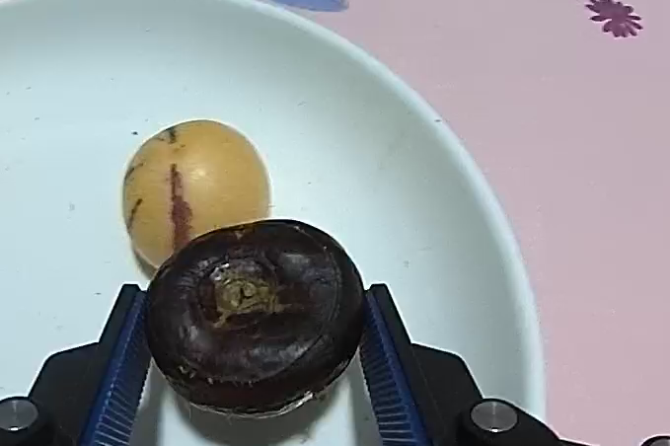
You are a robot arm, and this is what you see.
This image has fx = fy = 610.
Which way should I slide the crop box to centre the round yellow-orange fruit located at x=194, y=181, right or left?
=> left
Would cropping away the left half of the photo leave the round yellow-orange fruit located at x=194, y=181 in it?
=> no
